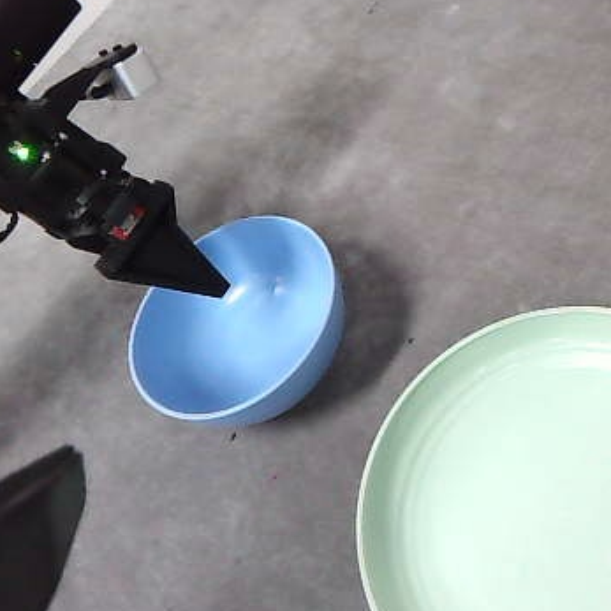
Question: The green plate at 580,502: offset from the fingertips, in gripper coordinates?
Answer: right by 0.096 meters, down by 0.161 meters, forward by 0.206 meters

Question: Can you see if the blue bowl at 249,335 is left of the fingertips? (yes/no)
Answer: yes

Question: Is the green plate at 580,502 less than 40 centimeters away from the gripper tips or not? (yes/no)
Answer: yes

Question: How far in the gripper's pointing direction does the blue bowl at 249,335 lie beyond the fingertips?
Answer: about 0.346 meters

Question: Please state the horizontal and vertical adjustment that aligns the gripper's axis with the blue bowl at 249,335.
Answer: left by 0.079 meters, down by 0.140 meters

